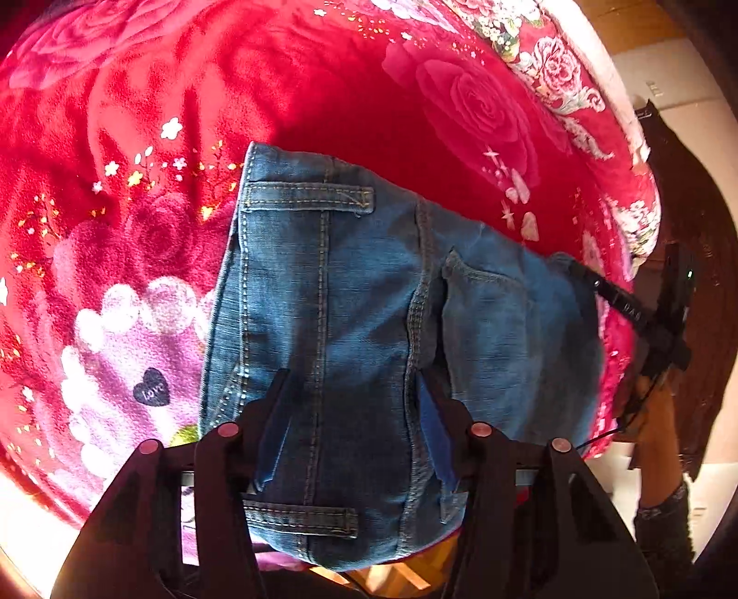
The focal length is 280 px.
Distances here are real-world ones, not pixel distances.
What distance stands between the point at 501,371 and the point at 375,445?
3.93 inches

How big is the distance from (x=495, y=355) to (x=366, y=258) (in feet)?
0.343

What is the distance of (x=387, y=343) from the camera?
0.400 feet

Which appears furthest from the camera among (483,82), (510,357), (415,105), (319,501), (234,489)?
(483,82)

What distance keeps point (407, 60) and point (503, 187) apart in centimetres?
16.2

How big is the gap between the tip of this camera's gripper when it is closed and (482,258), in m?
0.115

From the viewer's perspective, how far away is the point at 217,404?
0.109 metres

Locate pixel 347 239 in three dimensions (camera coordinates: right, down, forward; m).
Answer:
(-0.003, -0.027, 0.123)

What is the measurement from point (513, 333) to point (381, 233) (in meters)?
0.119

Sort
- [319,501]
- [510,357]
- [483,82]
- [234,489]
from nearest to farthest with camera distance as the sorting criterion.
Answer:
[234,489] → [319,501] → [510,357] → [483,82]

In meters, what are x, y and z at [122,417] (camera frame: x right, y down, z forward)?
(-0.107, 0.053, 0.090)

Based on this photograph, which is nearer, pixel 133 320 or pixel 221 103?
pixel 133 320

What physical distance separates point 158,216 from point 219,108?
0.074m

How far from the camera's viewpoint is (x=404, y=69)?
196 millimetres

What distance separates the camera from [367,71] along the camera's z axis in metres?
0.176

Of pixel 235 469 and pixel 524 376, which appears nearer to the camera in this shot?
pixel 235 469

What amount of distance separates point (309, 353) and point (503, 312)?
5.17 inches

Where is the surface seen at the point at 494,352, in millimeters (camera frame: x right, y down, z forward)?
(87, 32, 159)

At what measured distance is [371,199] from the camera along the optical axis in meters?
0.128

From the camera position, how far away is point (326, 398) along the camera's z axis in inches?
4.39

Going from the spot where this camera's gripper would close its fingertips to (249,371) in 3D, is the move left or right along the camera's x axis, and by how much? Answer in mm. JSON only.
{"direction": "left", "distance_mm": 44}

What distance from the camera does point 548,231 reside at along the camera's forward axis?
290mm

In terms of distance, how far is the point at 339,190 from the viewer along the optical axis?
122mm

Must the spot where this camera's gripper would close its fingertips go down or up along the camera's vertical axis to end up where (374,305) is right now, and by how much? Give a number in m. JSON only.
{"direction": "up", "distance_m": 0.033}

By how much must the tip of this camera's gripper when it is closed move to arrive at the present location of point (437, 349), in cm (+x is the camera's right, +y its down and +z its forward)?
(4.2, -1.0, 0.8)

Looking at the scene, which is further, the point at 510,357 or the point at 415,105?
the point at 415,105

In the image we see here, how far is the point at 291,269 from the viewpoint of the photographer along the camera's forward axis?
4.55 inches
